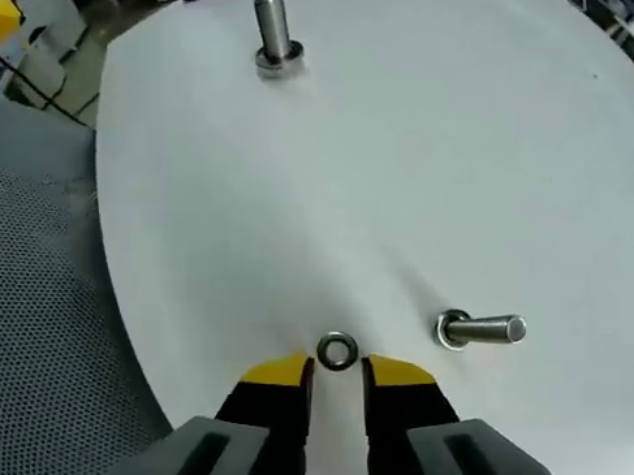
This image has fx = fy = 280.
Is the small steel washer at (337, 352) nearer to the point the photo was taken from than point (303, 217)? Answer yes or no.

yes

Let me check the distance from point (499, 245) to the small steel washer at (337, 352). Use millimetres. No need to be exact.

108 millimetres

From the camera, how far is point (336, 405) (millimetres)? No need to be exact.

117 millimetres

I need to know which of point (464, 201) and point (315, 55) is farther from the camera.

point (315, 55)

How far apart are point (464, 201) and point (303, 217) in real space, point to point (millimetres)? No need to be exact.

93 millimetres

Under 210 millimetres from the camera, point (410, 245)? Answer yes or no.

yes

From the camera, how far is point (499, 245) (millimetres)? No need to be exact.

134 millimetres

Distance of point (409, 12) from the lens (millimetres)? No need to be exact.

213 millimetres

